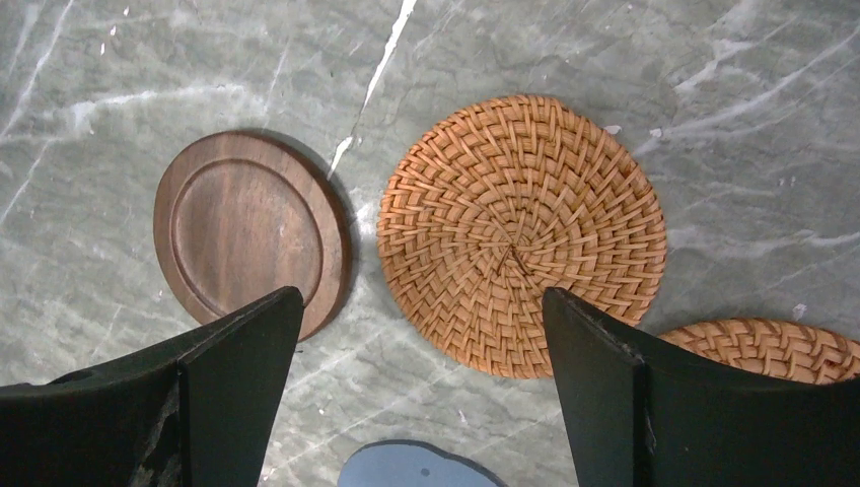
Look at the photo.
(1) Looking down the gripper's axis, how far ahead of the tips is the ringed dark wooden coaster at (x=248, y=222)? Say it as you would aloud.
Solution: thirty-six millimetres
(2) Does reaching the ringed dark wooden coaster mean moving the hand left or right?
Solution: left
